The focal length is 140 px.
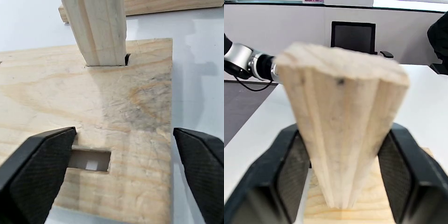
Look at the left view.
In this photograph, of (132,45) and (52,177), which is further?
(132,45)

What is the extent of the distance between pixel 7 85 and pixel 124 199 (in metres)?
0.15

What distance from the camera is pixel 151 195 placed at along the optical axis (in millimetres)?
70

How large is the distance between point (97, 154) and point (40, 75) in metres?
0.10

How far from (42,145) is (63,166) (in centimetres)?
2.3

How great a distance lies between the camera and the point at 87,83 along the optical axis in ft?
0.40

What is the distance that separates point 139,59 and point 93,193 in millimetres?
107

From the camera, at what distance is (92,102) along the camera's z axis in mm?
110

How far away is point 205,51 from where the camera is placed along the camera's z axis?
0.473 ft

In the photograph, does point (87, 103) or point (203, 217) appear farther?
point (87, 103)

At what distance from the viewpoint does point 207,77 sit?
12.7cm

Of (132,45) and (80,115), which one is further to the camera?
(132,45)

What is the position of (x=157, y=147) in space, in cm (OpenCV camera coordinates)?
(2.7, 2.1, 8.1)

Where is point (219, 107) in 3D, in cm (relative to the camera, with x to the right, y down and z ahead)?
(8.7, -0.4, 10.9)

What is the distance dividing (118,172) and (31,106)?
0.09 m

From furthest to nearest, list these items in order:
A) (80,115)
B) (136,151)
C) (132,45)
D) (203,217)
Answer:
(132,45)
(80,115)
(136,151)
(203,217)

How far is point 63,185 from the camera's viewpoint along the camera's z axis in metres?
0.08

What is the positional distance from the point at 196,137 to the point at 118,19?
3.73 inches

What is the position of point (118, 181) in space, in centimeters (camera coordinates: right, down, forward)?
(0.4, 3.9, 7.6)

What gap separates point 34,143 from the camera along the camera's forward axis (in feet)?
0.22

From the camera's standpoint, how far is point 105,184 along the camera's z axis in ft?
0.25

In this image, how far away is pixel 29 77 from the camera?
143mm

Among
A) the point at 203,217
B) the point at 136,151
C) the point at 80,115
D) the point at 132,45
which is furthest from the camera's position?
the point at 132,45
